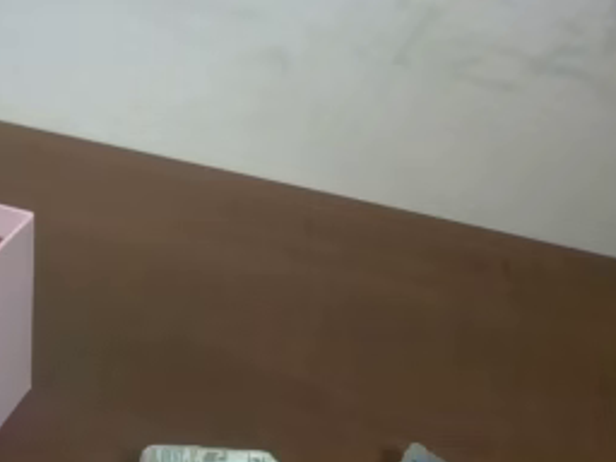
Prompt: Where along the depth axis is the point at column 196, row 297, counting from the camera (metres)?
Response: 0.461 metres

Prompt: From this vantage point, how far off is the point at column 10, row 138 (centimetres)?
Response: 61.2 centimetres

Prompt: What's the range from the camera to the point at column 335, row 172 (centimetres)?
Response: 63.1 centimetres

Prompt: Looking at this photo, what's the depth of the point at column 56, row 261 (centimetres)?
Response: 46.5 centimetres

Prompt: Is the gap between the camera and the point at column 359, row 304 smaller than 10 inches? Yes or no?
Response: No

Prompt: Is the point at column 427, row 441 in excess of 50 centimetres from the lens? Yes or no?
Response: No

